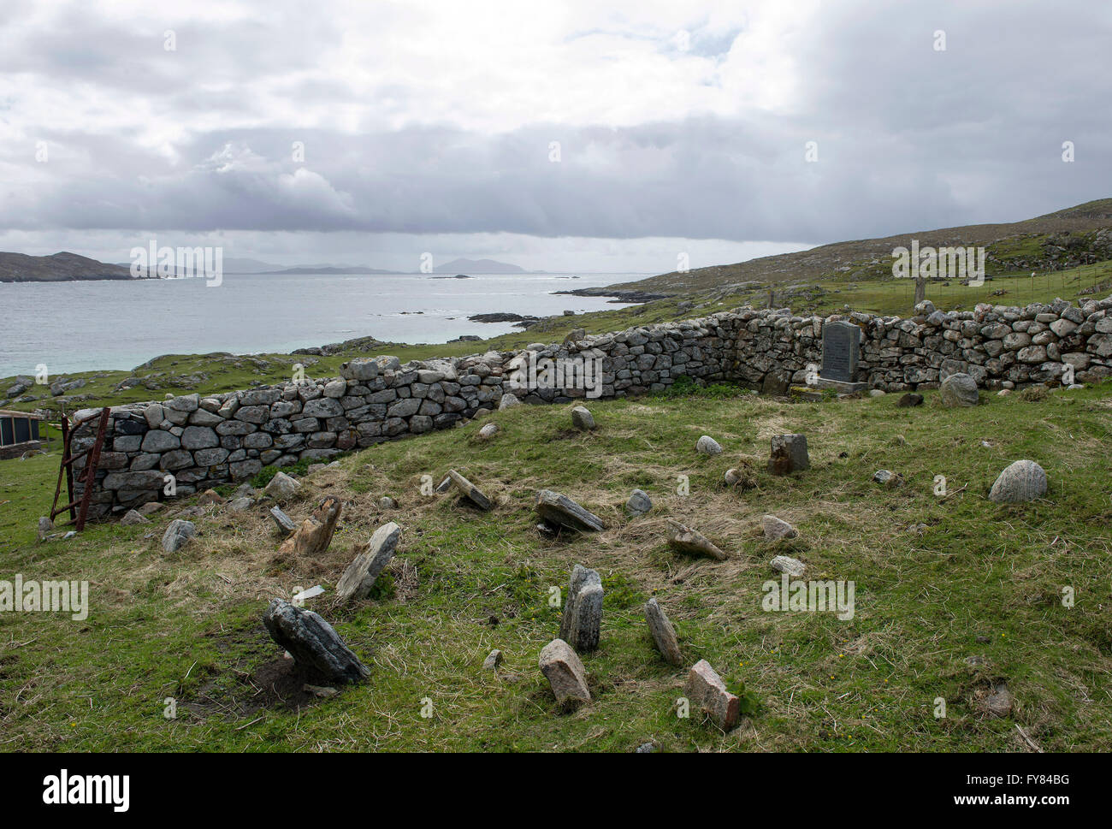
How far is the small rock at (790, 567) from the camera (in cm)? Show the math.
Endpoints: (770, 560), (805, 571)
Actual size ≈ 34.8 cm
Size in the image = √((805 - 770)² + (571 - 560)²) = 37 px
Focal length ≈ 640 px
Depth = focal length · actual size / size in the image = 640 · 34.8 / 37 = 601.9 cm
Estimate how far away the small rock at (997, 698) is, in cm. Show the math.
Endpoints: (1001, 683), (1001, 717)
Actual size ≈ 21.7 cm
Size in the image = 717 - 683 = 34 px
Depth = focal length · actual size / size in the image = 640 · 21.7 / 34 = 408.5 cm
